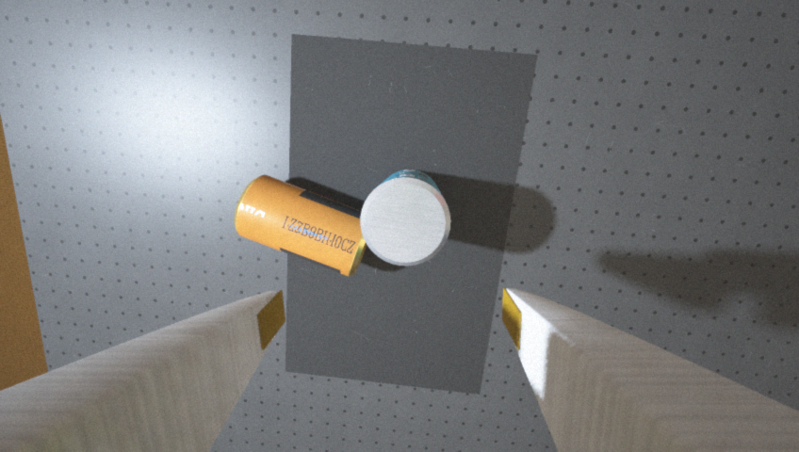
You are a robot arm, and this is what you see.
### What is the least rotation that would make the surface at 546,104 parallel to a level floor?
About 0°.

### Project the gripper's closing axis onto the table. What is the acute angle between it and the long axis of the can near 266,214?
About 22°.

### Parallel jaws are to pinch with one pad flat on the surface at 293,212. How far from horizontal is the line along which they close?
About 60°.

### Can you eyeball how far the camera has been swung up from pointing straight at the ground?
About 13°.

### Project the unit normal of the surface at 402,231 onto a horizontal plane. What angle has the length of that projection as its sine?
About 0°.

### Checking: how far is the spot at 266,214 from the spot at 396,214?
About 14 cm.

